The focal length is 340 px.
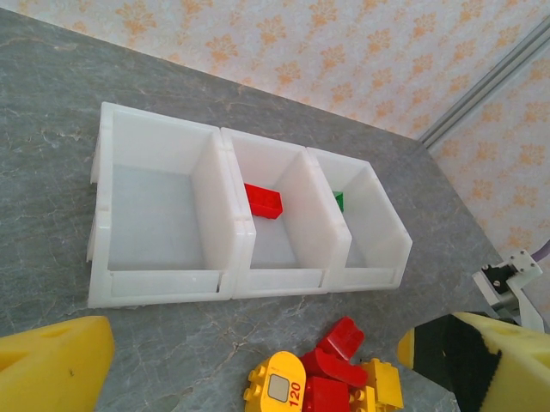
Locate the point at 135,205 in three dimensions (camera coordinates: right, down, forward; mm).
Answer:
(-142, -1, 354)

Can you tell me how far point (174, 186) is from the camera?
394mm

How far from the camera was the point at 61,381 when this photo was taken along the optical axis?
75 mm

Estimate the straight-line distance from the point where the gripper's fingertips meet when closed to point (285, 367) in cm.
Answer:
23.0

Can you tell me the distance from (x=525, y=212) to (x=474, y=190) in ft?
0.41

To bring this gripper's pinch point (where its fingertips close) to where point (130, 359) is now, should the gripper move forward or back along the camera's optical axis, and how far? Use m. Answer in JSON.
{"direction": "forward", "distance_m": 0.177}

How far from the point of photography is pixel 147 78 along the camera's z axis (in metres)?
0.50

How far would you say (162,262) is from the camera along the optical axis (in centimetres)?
33.2

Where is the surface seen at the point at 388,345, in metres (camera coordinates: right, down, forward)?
(0.145, 0.171, 0.413)

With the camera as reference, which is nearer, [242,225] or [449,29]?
[242,225]

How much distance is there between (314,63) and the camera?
663 mm

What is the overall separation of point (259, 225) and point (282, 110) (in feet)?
0.98

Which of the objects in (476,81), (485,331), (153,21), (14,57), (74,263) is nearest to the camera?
(485,331)

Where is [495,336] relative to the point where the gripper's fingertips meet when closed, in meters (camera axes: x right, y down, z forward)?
(0.048, -0.006, -0.020)

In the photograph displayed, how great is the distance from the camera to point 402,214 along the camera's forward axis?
622 mm

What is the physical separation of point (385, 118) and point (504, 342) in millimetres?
845

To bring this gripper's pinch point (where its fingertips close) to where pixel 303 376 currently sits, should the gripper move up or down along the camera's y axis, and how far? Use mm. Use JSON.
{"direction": "down", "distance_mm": 116}

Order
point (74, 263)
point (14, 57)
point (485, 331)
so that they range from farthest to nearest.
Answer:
point (14, 57) → point (74, 263) → point (485, 331)

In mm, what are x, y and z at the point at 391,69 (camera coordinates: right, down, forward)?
(261, -297, 727)

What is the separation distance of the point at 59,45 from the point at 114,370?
423 mm

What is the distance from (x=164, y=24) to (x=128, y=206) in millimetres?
342

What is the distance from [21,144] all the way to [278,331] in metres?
0.32

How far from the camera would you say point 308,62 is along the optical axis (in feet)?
2.16

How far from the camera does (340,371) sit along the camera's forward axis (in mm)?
321

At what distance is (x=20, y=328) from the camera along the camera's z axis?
0.25 metres

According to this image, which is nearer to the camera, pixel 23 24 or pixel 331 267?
pixel 331 267
